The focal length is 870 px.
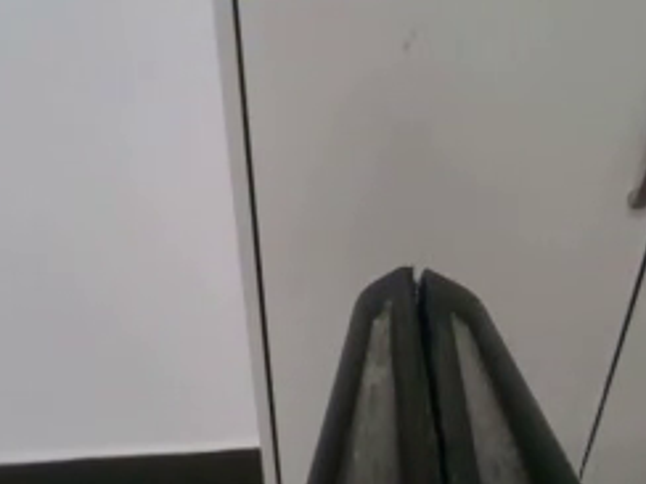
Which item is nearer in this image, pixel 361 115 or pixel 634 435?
pixel 361 115

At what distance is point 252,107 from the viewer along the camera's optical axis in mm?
436

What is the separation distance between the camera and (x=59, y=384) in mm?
927

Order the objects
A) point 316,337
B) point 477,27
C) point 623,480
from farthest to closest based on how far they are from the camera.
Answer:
point 623,480 → point 316,337 → point 477,27

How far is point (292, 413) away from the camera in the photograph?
57.5cm

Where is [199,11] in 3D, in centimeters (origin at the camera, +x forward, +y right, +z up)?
(69.0, -9.4, 17.4)

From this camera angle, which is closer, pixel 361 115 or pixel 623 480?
pixel 361 115

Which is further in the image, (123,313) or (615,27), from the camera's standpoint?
(123,313)

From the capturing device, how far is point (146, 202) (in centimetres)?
79.5

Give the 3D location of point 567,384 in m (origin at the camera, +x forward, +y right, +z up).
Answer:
(0.596, 0.170, -0.099)

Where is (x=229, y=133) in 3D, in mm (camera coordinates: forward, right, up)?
(440, -47, 53)

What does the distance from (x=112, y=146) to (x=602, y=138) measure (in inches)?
17.23

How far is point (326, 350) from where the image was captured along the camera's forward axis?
0.545m

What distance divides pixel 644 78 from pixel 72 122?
0.473m

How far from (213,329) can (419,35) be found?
528 millimetres

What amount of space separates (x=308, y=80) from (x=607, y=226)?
0.203 meters

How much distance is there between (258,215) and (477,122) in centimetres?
12.6

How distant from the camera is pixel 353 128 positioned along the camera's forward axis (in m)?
0.451

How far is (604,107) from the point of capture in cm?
46.2

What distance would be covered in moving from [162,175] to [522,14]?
1.403ft

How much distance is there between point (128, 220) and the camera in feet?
2.643

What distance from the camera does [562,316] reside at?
1.817ft

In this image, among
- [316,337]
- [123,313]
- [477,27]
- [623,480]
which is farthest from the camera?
[123,313]
